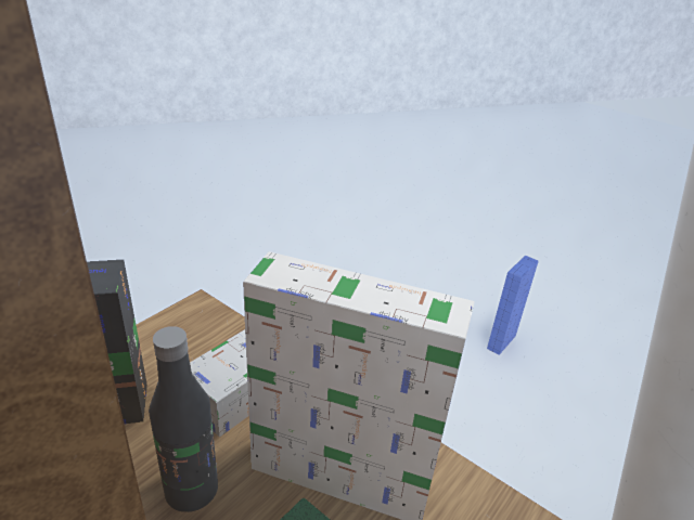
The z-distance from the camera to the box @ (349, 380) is 54.9 cm.
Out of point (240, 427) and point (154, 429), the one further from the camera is point (240, 427).
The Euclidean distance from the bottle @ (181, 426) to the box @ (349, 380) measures 17.0 cm.
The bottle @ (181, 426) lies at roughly 55.4 cm from the camera.
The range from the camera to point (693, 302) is 23.3 cm.
